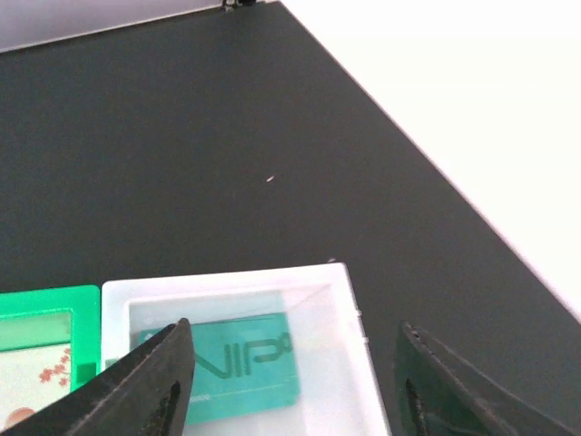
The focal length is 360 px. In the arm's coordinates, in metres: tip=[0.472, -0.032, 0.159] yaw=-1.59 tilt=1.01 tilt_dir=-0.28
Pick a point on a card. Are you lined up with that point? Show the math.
Card: pixel (245, 374)
Going straight down, the gripper lands at: (206, 385)
Error right in the image ≈ 0.024 m
Error up in the image ≈ 0.007 m
Image right, in the arm's axes = (cos(yaw), sin(yaw)) = (cos(-1.59), sin(-1.59)) = (-0.019, -1.000)
Image up, in the arm's axes = (-sin(yaw), cos(yaw)) = (1.000, -0.019)
Move = error right × image right + error up × image up = 0.024 × (-0.019, -1.000) + 0.007 × (1.000, -0.019) = (0.007, -0.024) m
Goal = tip + move = (0.472, -0.032) + (0.007, -0.024) = (0.479, -0.056) m
Distance to move = √(0.007² + (-0.024)²) = 0.025 m
Lined up (within 0.02 m)? 0.025 ≥ 0.02, so no
